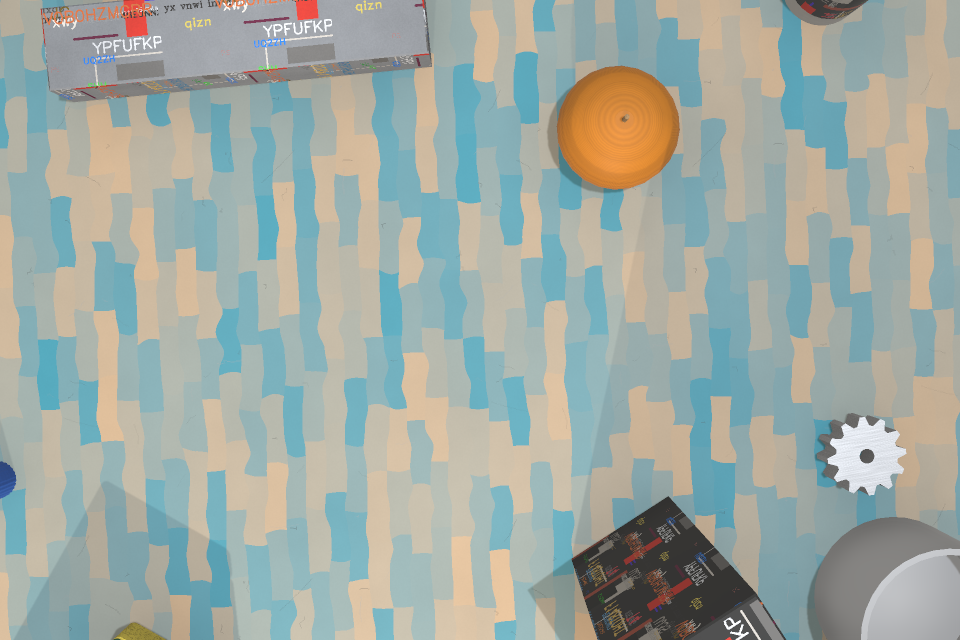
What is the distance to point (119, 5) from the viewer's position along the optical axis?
589 mm

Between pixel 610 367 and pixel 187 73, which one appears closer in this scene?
pixel 187 73

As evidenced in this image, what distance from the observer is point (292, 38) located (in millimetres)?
589

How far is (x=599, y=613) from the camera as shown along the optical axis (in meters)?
0.514

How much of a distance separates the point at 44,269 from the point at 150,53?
13.3 cm

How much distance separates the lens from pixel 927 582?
0.626m

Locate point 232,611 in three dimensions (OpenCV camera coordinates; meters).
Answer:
(-0.134, 0.158, 0.632)

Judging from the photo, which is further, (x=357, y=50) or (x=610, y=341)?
(x=610, y=341)

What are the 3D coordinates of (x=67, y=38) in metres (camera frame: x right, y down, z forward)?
(-0.208, -0.142, 0.589)

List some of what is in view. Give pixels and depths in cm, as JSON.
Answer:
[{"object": "box", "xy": [225, 43], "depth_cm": 58.9}]

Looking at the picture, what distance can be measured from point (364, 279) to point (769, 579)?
0.892ft

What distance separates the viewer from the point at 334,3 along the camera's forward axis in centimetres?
58.8

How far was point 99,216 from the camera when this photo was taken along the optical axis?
0.628 m

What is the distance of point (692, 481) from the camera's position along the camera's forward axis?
0.630m

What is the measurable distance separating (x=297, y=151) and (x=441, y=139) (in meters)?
0.077

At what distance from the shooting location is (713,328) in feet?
2.060

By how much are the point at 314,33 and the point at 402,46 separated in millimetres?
45
